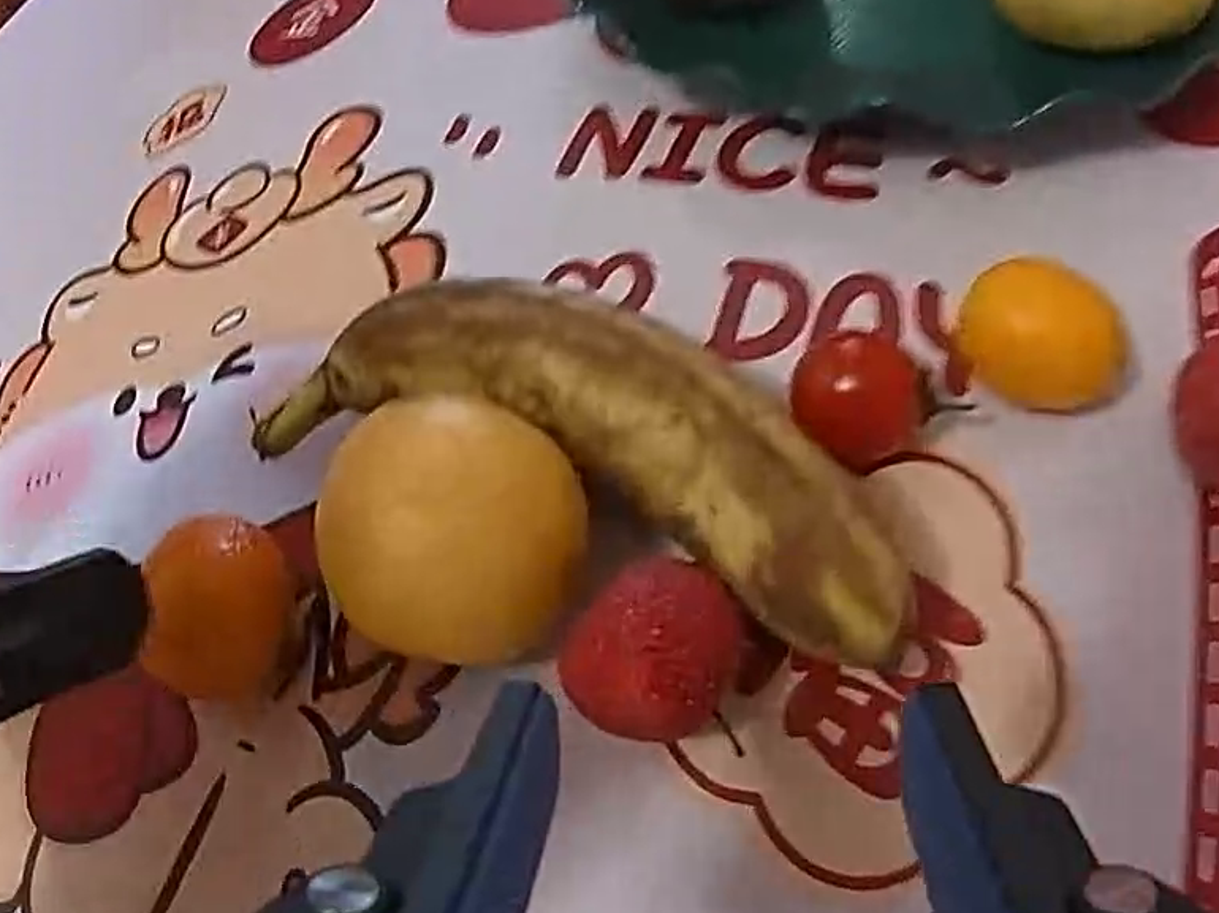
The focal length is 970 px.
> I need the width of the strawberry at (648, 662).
about 2.8 centimeters
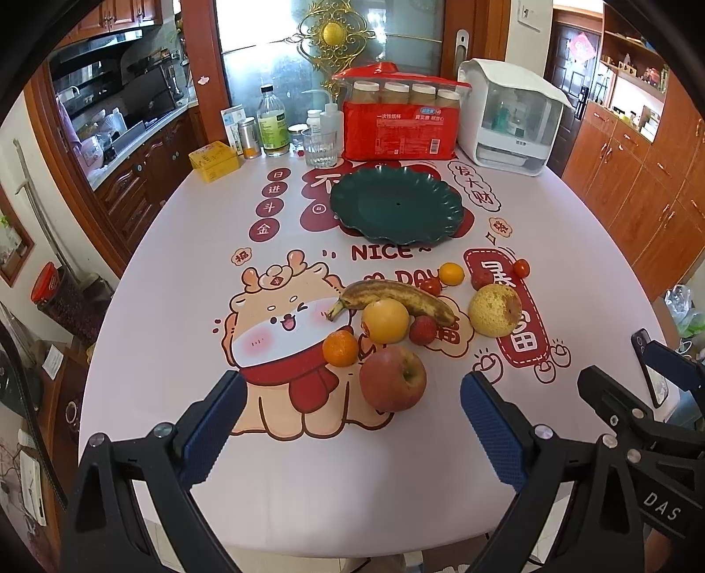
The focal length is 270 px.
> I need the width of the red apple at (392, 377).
about 6.5 centimeters
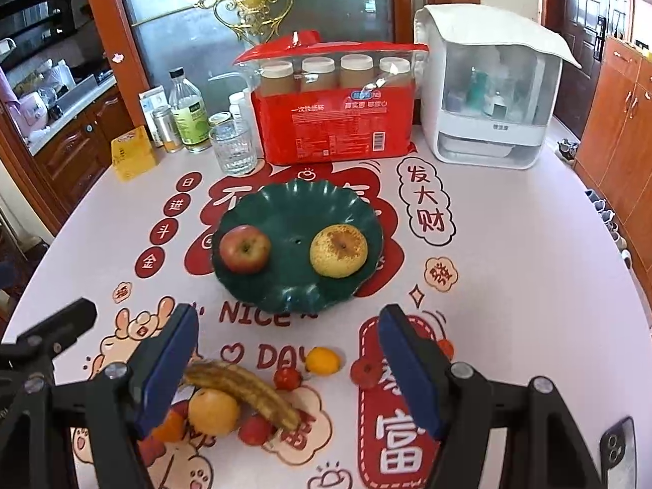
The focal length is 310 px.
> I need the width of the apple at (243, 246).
about 6.6 centimeters
